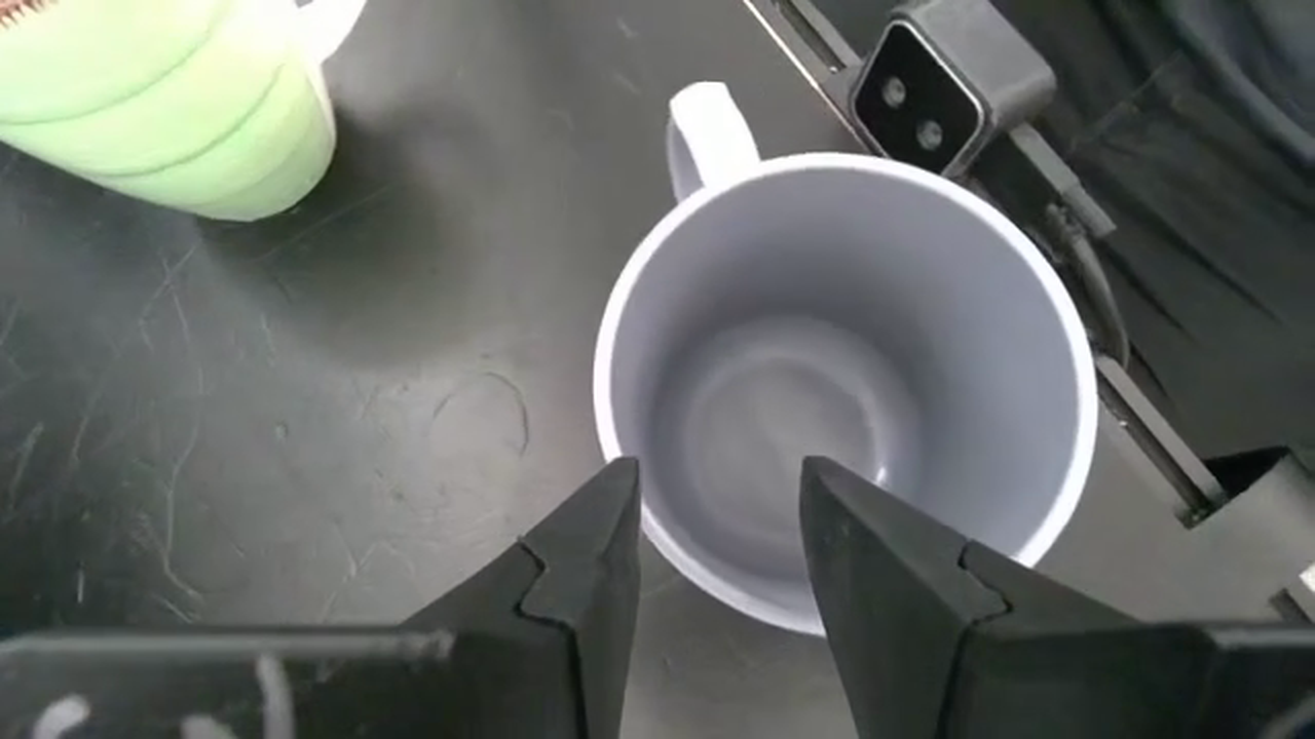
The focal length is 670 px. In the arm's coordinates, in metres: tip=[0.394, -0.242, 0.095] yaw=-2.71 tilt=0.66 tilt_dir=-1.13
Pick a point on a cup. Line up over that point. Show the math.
Cup: at (843, 325)
Where the gripper would land: (703, 531)
Error right in the image ≈ 0.039 m
Error up in the image ≈ 0.055 m
Image right, in the arm's axes = (cos(yaw), sin(yaw)) = (cos(-2.71), sin(-2.71)) = (-0.908, -0.418)
Image up, in the arm's axes = (-sin(yaw), cos(yaw)) = (0.418, -0.908)
Move = error right × image right + error up × image up = 0.039 × (-0.908, -0.418) + 0.055 × (0.418, -0.908) = (-0.012, -0.066) m
New position = tip + move = (0.394, -0.242) + (-0.012, -0.066) = (0.382, -0.308) m
Length of the move = √((-0.012)² + (-0.066)²) = 0.067 m
Lined up before the move (within 0.02 m)? 0.067 ≥ 0.02, so no
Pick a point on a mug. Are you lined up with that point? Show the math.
Mug: at (167, 99)
Where the gripper would land: (703, 531)
Error right in the image ≈ -0.129 m
Error up in the image ≈ 0.096 m
Image right, in the arm's axes = (cos(yaw), sin(yaw)) = (cos(-2.71), sin(-2.71)) = (-0.908, -0.418)
Image up, in the arm's axes = (-sin(yaw), cos(yaw)) = (0.418, -0.908)
Move = error right × image right + error up × image up = -0.129 × (-0.908, -0.418) + 0.096 × (0.418, -0.908) = (0.157, -0.033) m
New position = tip + move = (0.394, -0.242) + (0.157, -0.033) = (0.551, -0.275) m
Length of the move = √(0.157² + (-0.033)²) = 0.160 m
Lined up (within 0.02 m)? 0.160 ≥ 0.02, so no
